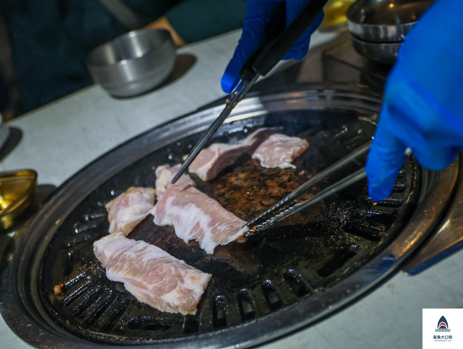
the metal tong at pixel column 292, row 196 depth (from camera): 40.7 cm
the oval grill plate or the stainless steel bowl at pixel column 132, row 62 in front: the oval grill plate
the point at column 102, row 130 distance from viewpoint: 64.0 cm
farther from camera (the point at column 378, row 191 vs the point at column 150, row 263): the point at column 150, row 263
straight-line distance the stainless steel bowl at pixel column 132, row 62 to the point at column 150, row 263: 30.0 cm
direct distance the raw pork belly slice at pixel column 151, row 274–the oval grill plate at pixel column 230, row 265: 6.1 cm
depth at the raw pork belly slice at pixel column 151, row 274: 41.0 cm
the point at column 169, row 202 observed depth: 46.5 cm
